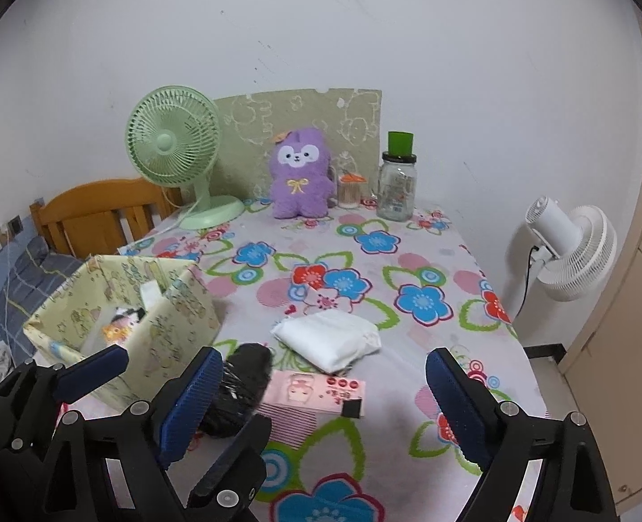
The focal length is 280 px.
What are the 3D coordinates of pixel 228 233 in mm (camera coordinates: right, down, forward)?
(-191, -57, 543)

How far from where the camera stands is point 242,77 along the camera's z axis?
21.86 inches

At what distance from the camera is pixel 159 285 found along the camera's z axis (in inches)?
11.28

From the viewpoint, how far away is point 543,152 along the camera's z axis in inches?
21.48

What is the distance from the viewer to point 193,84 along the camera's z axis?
56.1cm

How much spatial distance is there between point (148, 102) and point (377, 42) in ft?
1.679

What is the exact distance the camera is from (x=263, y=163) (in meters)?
0.678

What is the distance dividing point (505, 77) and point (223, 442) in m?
0.887

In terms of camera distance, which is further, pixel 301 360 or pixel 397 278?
pixel 397 278

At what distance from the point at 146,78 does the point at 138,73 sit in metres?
0.042

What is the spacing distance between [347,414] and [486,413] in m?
0.184

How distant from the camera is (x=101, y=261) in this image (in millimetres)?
292

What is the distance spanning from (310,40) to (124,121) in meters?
0.591

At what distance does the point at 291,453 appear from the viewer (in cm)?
18.9

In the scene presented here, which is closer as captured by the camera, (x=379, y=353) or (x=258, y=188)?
(x=379, y=353)

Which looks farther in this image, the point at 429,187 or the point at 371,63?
the point at 429,187

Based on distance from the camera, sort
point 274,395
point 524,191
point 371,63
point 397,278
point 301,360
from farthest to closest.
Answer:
point 524,191 → point 371,63 → point 397,278 → point 301,360 → point 274,395

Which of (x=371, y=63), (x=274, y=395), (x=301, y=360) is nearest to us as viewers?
(x=274, y=395)

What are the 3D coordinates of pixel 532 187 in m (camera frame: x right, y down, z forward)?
(0.614, -0.224, 0.607)

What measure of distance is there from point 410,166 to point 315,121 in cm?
26.4

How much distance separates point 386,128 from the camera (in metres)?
0.601

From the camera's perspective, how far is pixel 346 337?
0.807ft

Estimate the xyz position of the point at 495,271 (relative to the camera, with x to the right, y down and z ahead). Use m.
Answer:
(0.568, 0.029, 0.767)
